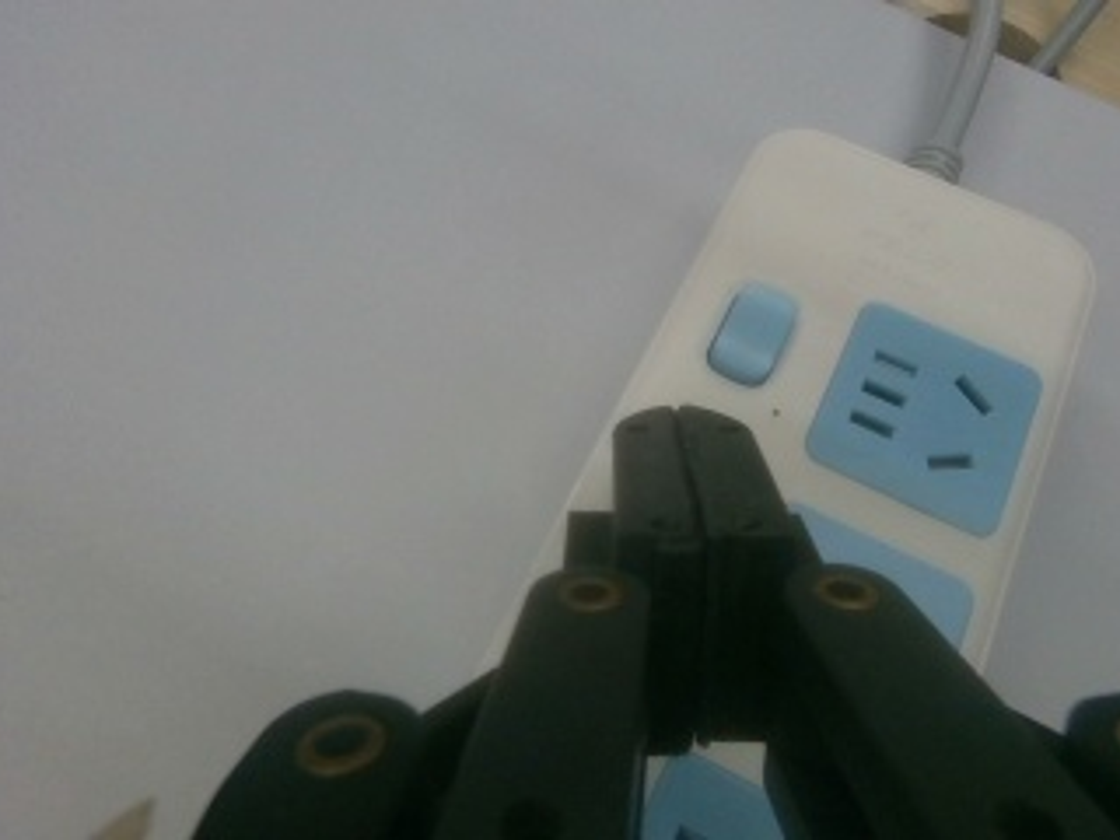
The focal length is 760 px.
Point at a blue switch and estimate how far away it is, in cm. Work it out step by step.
Position in the image: (750, 330)
Opposite edges: (721, 319), (783, 350)
Span in pixels = √((783 − 721)² + (350 − 319)²) = 69 px
Real span ≈ 1.3 cm
Depth = focal length × real span ÷ span in pixels = 760 × 1.3 ÷ 69 = 14.3 cm
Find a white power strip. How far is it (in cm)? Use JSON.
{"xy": [901, 383], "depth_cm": 13.7}
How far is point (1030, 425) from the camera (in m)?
0.13
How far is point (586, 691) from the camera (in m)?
0.06
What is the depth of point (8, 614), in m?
0.15
